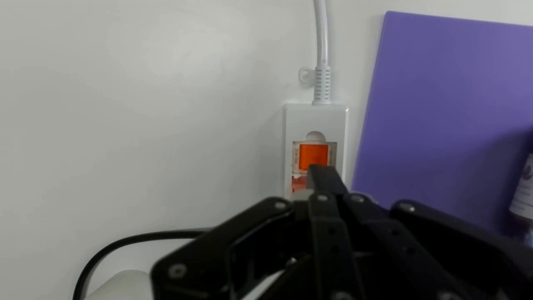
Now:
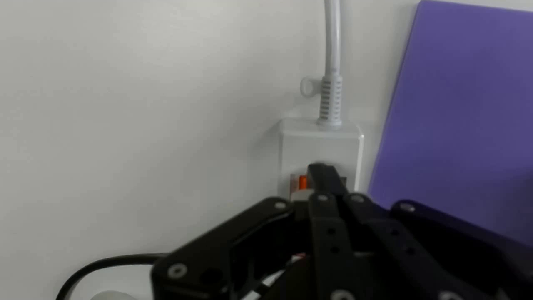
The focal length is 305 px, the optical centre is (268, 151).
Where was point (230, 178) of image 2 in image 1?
[241, 156]
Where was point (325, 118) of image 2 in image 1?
[318, 99]
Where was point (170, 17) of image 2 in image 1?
[194, 25]
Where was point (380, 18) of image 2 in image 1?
[357, 22]
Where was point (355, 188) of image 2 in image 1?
[344, 154]
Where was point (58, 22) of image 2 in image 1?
[103, 31]
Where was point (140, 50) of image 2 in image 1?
[169, 51]
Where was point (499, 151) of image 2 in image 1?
[459, 125]
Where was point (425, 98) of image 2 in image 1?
[396, 84]
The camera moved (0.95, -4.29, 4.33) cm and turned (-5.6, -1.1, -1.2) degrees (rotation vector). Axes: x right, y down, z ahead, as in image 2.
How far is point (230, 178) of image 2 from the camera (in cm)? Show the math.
In image 1: (241, 156)
Lens distortion: small
Corrected for the turn = (241, 156) rotated by (5.6, 1.1, 1.2) degrees = (247, 126)
Parallax in y = 126 - 178 = -52 px
Pixels from centre = 126 - 151 = -25 px
Depth = (focal length * move down - pixels from centre * move ahead) / parallax = (305 * (-4.29) - (-25) * 4.33) / (-52) = (-1308.45 - (-108.25)) / (-52) = -1200.2 / (-52) = 23.1 cm
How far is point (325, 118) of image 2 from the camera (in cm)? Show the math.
In image 1: (318, 99)
Lens distortion: small
Corrected for the turn = (318, 99) rotated by (5.6, 1.1, 1.2) degrees = (327, 69)
Parallax in y = 69 - 118 = -49 px
Pixels from centre = 69 - 151 = -82 px
Depth = (focal length * move down - pixels from centre * move ahead) / parallax = (305 * (-4.29) - (-82) * 4.33) / (-49) = (-1308.45 - (-355.06)) / (-49) = -953.39 / (-49) = 19.5 cm
